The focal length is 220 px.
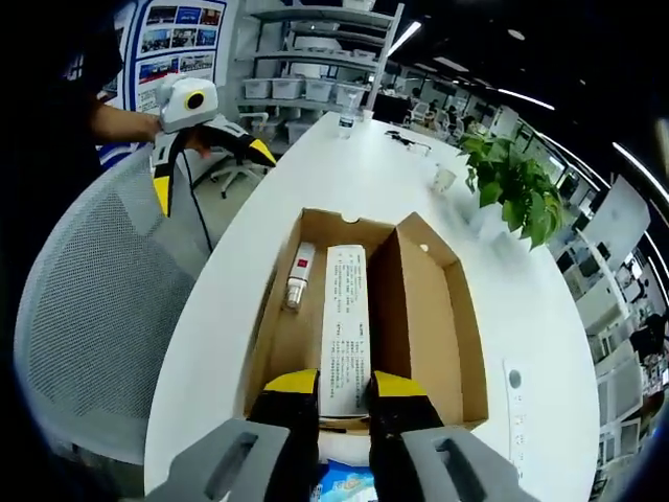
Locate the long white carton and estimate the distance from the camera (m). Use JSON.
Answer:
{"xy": [344, 324], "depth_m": 0.124}

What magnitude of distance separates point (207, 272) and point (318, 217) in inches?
8.15

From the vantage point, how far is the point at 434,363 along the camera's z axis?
24.0 centimetres

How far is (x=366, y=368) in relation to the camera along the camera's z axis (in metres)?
0.108

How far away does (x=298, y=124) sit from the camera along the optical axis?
80.14 inches

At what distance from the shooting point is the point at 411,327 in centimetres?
23.3

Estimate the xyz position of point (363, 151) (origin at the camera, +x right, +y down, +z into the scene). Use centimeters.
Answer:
(7.4, -46.7, 78.7)

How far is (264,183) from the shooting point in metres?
0.510

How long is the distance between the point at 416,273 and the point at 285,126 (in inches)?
98.54

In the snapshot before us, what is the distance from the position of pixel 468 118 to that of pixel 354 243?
640.8 cm

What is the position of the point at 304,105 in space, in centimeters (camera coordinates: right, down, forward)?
(-38.5, -158.3, 168.5)

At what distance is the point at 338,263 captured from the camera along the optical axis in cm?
15.1

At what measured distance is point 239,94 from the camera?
4.975 ft

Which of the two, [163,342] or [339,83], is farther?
[339,83]

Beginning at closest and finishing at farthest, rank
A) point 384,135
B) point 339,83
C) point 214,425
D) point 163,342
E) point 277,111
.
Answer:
point 214,425 < point 163,342 < point 384,135 < point 339,83 < point 277,111

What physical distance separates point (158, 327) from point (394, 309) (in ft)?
1.150

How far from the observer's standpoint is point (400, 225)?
34.2 centimetres

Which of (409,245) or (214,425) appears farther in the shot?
(409,245)
